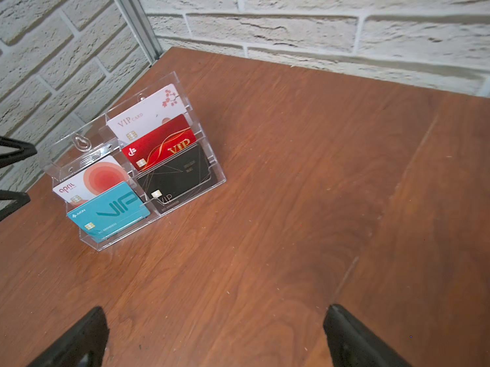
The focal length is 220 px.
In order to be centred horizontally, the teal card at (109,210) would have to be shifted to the right.
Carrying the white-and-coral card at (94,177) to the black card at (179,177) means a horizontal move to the right in the frame.
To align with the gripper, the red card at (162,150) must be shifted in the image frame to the right.
